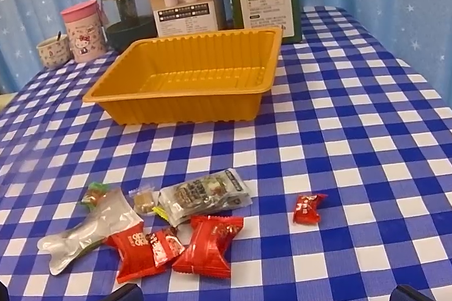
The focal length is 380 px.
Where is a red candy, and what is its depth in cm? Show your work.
Position in the image: (213, 234)
Endpoints: (200, 274), (214, 216)
Apparent span = √((214 − 200)² + (274 − 216)²) = 60 px
Real span ≈ 5.4 cm
Depth = focal length × real span ÷ apparent span = 380 × 5.4 ÷ 60 = 34.2 cm
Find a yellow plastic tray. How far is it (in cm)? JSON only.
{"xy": [202, 77], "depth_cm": 61.4}
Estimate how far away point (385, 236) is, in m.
0.338
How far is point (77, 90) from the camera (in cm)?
65.4
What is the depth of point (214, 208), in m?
0.370
